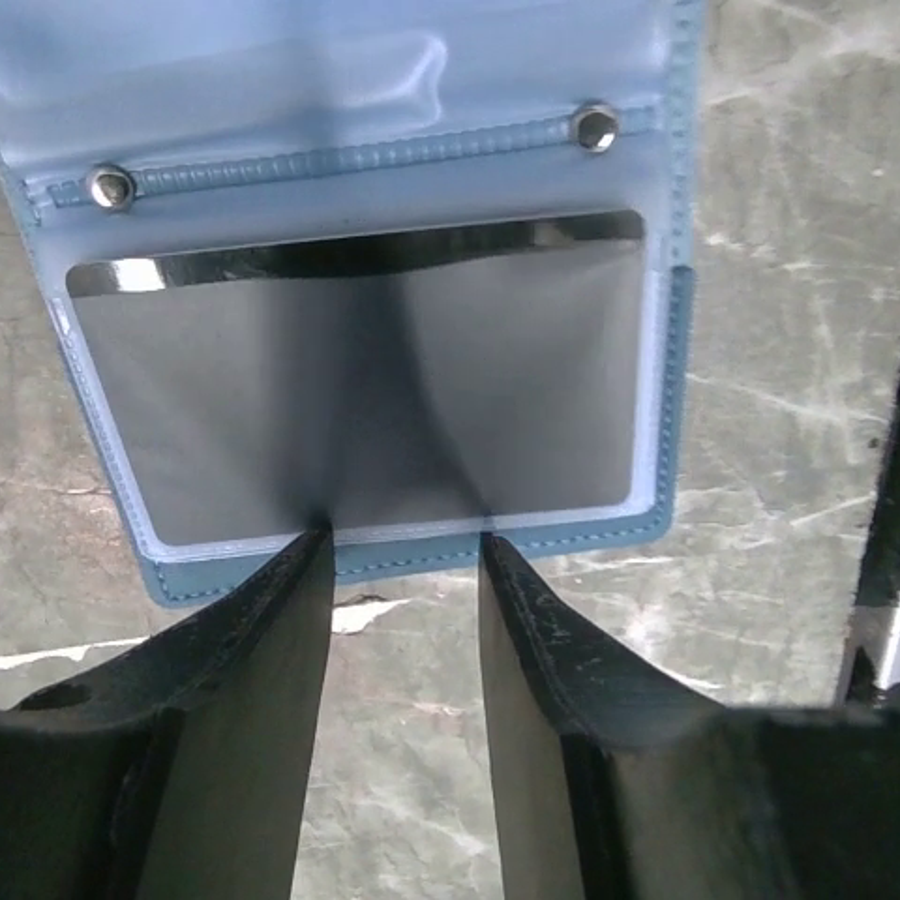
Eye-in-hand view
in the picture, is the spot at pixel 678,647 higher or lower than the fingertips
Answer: lower
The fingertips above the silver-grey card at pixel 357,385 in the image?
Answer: no
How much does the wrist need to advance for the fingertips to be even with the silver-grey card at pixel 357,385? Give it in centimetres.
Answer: 0.9 centimeters
